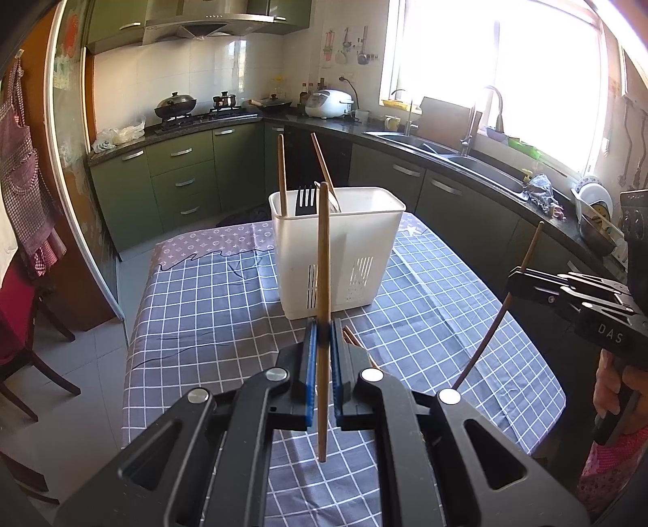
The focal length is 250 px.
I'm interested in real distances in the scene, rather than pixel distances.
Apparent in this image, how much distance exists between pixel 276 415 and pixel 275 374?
0.015 meters

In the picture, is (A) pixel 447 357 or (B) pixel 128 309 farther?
(B) pixel 128 309

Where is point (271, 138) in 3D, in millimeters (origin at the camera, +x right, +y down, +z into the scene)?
(-356, -896, 1574)

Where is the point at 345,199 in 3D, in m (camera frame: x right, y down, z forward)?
(0.028, -0.080, 0.293)

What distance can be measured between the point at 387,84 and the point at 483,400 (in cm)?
180.6

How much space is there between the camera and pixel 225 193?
5.610 feet

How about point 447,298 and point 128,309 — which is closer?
point 447,298

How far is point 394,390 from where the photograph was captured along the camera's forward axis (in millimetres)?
71

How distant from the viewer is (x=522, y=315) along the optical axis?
0.708 m

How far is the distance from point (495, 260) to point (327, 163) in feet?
3.123

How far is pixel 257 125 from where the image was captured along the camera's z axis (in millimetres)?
1544

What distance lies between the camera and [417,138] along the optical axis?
47.15 inches

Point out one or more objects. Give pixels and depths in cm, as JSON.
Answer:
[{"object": "light chopstick", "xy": [324, 260], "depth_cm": 12.2}, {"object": "sink", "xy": [425, 144], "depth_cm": 107.2}, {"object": "rice cooker", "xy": [329, 103], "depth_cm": 139.4}, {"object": "table we see green cabinets", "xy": [182, 174], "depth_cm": 140.8}, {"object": "black fork", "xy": [307, 201], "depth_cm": 28.1}]

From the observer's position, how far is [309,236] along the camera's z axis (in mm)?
243

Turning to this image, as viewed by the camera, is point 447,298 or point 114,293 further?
point 114,293

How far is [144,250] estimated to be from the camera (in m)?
1.490

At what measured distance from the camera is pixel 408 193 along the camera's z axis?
0.959 meters

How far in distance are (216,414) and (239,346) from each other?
242mm
